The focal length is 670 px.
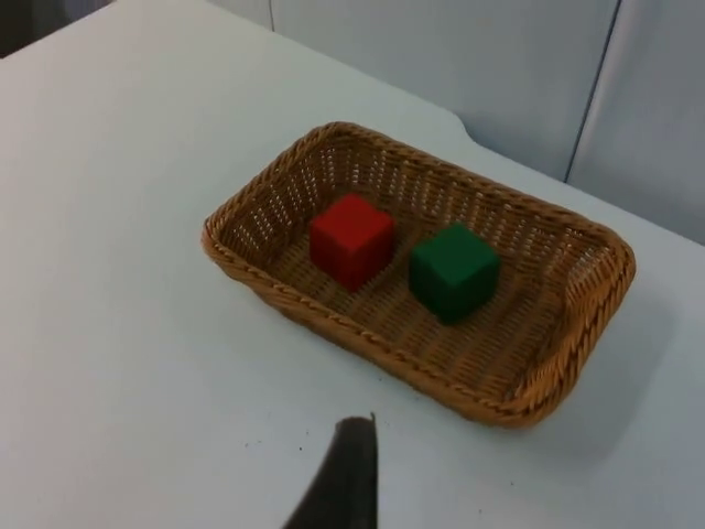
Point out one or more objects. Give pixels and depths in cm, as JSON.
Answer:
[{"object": "basket", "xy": [551, 398], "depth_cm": 42.5}]

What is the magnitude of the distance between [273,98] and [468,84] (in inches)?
8.34

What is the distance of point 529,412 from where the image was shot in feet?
1.369

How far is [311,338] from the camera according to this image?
53.3cm

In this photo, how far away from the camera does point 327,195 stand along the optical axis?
2.015ft

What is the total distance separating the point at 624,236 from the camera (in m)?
0.597

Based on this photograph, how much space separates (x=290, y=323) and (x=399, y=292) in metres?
0.092

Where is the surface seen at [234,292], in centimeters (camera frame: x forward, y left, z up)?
(56.5, 9.9, -0.8)

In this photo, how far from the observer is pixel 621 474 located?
0.457 meters

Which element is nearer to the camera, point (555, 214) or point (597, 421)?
point (597, 421)

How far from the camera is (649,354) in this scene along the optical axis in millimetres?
518

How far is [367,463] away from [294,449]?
388 millimetres

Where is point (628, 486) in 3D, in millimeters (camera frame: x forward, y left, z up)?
(452, -185, -135)

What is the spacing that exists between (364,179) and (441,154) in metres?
0.106

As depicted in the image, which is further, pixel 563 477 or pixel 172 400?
pixel 172 400

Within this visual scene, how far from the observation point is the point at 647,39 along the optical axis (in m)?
0.540

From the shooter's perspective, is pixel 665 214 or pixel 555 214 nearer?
pixel 555 214

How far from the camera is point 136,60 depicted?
0.792m
